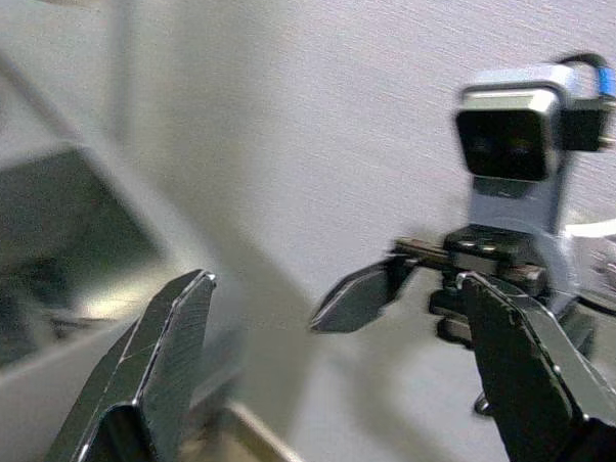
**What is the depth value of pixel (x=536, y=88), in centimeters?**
18.1

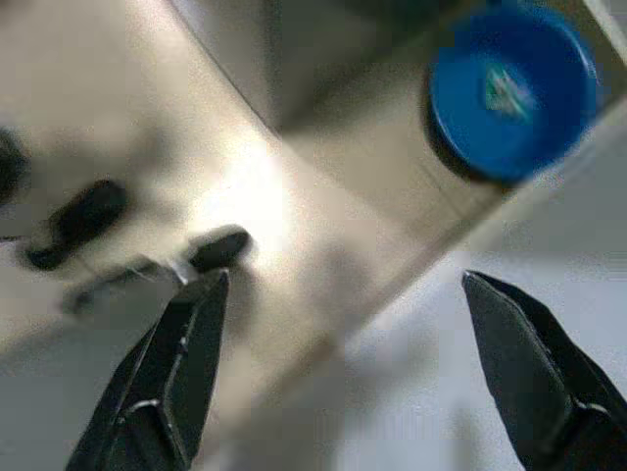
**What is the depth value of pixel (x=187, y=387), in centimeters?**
7.7

